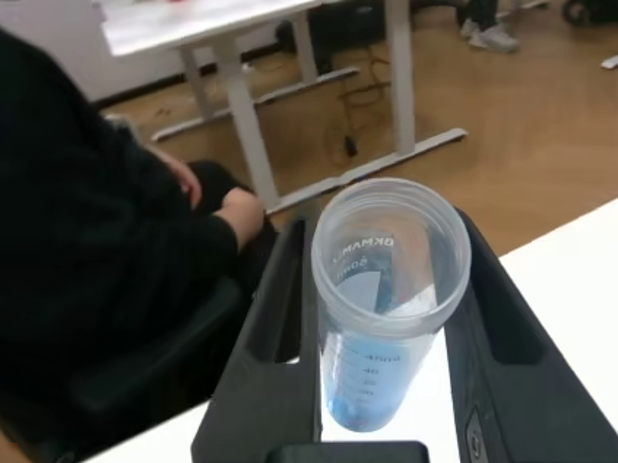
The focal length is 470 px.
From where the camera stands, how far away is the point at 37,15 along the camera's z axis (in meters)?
2.651

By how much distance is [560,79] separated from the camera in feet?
7.289

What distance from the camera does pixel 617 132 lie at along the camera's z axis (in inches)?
71.43

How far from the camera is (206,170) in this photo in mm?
1039

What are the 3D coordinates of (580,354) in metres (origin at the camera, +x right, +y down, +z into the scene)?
(0.227, 0.102, 0.378)

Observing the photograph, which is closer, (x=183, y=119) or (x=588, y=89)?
(x=588, y=89)

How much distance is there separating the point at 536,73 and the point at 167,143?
190.0cm

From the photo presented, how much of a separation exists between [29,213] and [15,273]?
56 millimetres

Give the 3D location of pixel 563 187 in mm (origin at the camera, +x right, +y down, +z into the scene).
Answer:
(900, -156, 1615)

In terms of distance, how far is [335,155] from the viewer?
205.2 cm

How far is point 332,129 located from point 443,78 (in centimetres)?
70.5

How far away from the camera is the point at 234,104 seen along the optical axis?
1510 mm

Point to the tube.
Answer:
(382,319)

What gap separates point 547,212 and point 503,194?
6.51 inches

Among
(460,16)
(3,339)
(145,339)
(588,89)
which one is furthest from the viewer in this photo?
(460,16)

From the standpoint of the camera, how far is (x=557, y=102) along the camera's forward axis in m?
2.060

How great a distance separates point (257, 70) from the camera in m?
2.988

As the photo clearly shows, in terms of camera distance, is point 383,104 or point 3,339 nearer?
point 3,339
